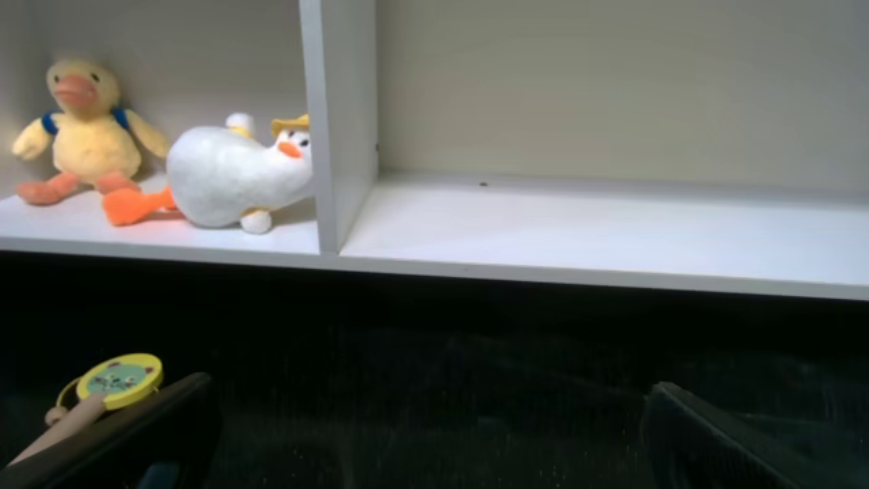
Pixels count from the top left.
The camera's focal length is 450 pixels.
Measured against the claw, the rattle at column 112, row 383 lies left.
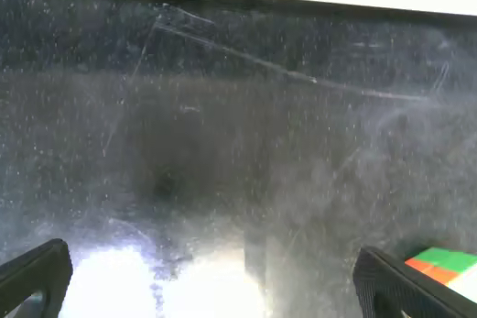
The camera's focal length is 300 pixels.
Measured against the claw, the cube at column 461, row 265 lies right.
